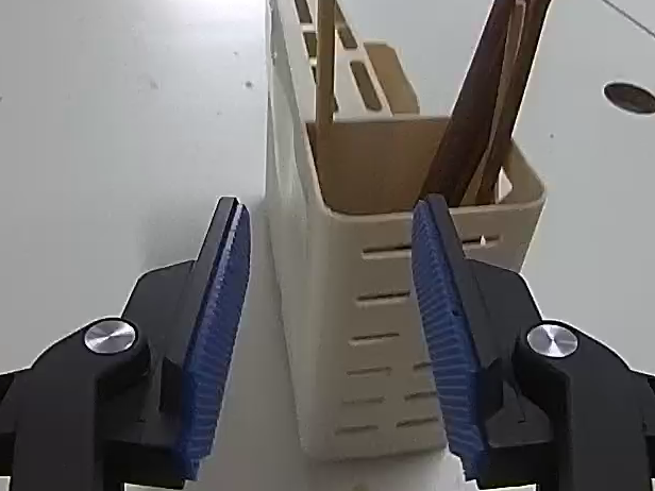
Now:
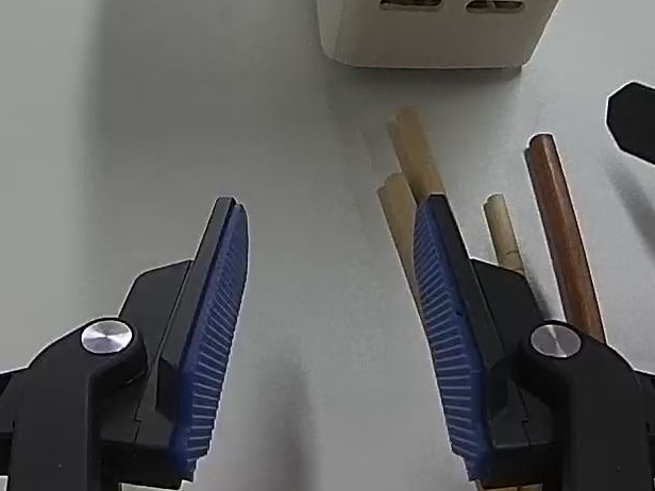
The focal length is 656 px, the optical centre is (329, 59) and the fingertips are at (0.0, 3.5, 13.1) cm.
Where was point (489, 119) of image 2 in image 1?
[422, 481]
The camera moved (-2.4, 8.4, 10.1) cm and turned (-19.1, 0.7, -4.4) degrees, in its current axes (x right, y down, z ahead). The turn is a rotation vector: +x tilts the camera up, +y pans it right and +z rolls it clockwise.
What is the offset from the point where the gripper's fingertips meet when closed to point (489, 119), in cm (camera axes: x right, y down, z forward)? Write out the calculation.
Match in image 1: (422, 481)
Lens distortion: significant, but it mostly cancels in the depth
Without the rotation = (422, 481) rotated by (19.1, -0.7, 4.4) degrees = (381, 223)
Shift in x = 381 - 489 = -108 px
Pixels from centre = 381 - 329 = 52 px
Depth = (focal length * move right - pixels from centre * move ahead) / shift = (656 * (-2.4) - 52 * 10.1) / (-108) = (-1574.4 - 525.2) / (-108) = -2099.6 / (-108) = 19.4 cm
Right of the camera: about 4.9 cm
Down from the camera: about 1.8 cm
Offset = (right, down, depth) - fingertips = (4.9, 1.8, 19.4) - (0.0, 3.5, 13.1) = (4.9, -1.7, 6.3) cm
If I closed now, would that point be between the fingertips? no
